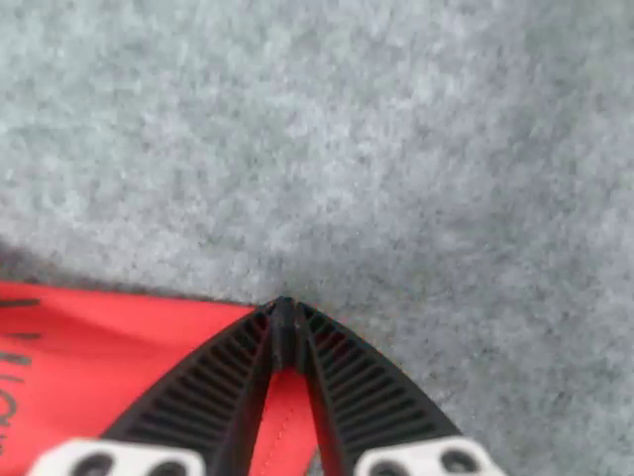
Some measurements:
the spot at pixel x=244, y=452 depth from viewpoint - 0.09 m.
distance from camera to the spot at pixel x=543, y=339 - 0.13 m.
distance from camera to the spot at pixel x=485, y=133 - 0.12 m.
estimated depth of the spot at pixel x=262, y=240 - 0.12 m.
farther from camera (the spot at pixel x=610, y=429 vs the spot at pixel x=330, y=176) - The spot at pixel x=610, y=429.
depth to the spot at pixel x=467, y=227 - 0.12 m.
